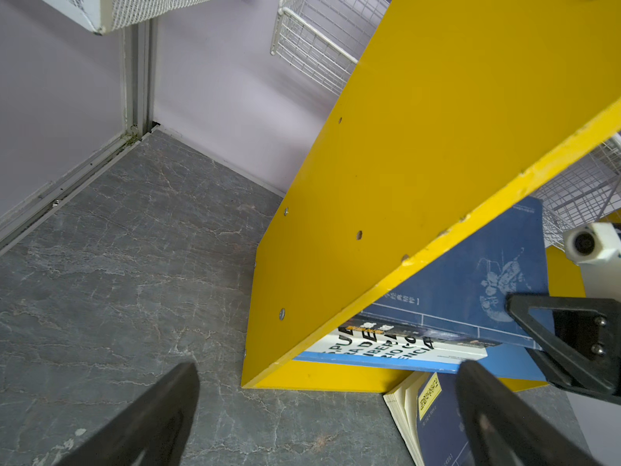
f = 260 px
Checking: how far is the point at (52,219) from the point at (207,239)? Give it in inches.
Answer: approx. 7.1 inches
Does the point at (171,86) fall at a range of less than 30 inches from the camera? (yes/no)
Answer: yes
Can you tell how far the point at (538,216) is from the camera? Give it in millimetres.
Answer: approx. 238 millimetres
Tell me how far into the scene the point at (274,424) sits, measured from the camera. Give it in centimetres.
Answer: approx. 32.9 centimetres
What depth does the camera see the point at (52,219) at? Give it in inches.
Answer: approx. 13.5 inches
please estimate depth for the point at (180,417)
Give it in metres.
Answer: approx. 0.087 metres
